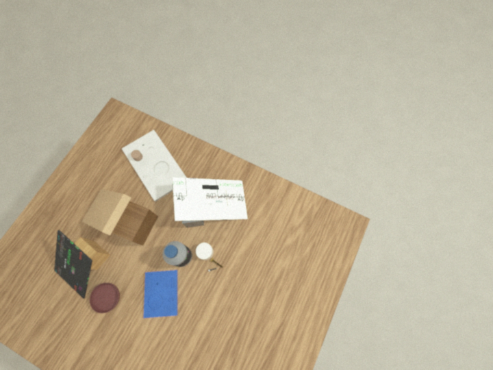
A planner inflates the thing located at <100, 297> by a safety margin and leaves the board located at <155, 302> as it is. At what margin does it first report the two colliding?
Approx. 2.5 inches
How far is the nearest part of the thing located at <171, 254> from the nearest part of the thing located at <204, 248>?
Approx. 0.6 inches
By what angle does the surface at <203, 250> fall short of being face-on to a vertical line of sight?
Approx. 0 deg
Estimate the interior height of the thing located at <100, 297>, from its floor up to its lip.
Approx. 0.6 inches
